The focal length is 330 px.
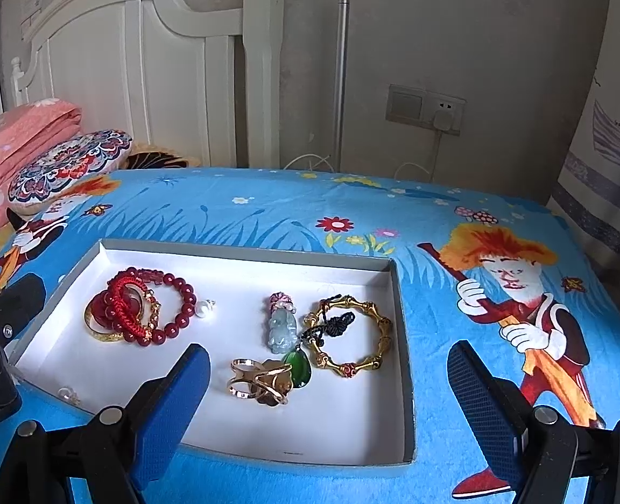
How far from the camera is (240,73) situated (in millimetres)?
731

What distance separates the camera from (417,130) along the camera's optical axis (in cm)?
69.7

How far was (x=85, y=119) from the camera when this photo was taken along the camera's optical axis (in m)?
0.96

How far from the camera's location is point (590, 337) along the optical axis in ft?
0.75

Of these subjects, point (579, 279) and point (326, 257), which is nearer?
point (326, 257)

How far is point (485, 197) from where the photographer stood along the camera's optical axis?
449mm

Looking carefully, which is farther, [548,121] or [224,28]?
[224,28]

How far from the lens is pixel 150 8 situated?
66.7cm

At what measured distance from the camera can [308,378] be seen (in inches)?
8.22

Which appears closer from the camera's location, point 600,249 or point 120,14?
point 600,249

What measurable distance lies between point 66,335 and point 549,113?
2.938 ft

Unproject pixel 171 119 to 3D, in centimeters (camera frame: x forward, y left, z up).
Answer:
(85.1, 40.5, 38.4)

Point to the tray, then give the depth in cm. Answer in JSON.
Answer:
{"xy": [398, 338], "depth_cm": 22.0}

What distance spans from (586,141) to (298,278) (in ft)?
1.63

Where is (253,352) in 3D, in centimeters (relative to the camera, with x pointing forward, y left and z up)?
(23.0, 4.1, -7.2)

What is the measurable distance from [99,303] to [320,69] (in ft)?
2.24

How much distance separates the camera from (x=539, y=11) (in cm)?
43.2

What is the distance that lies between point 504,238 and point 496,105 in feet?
1.39
